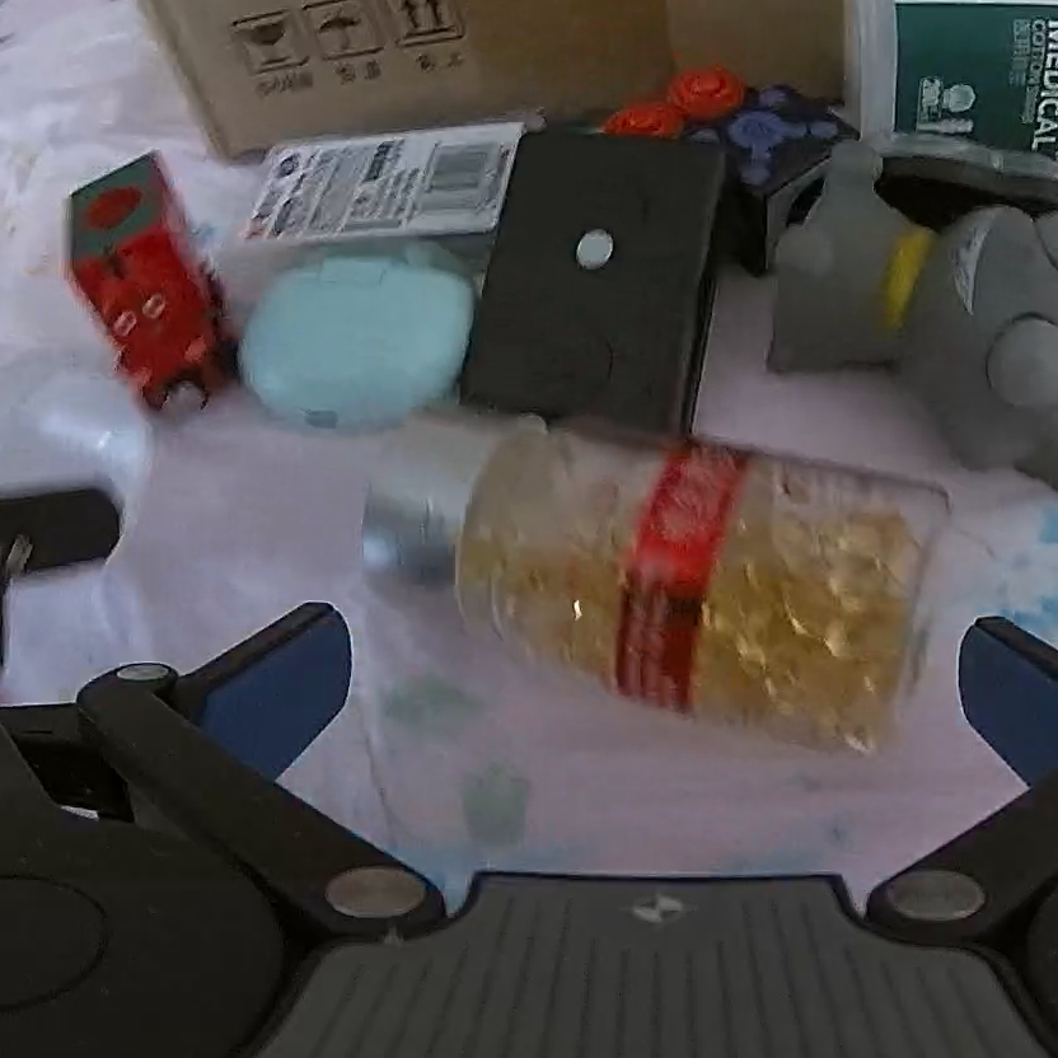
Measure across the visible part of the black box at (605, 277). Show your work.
True size ≈ 5.0 cm
Endpoints: (491, 259), (711, 295)
Apparent size = √((711 - 491)² + (295 - 259)²) = 223 px
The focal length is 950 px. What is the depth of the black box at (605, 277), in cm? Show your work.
Depth = focal length × true size / apparent size = 950 × 5.0 / 223 = 21.3 cm
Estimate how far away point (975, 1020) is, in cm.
4.3
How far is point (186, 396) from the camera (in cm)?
21.1
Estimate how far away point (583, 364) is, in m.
0.196
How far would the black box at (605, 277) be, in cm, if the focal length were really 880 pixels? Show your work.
Depth = focal length × true size / apparent size = 880 × 5.0 / 223 = 19.7 cm
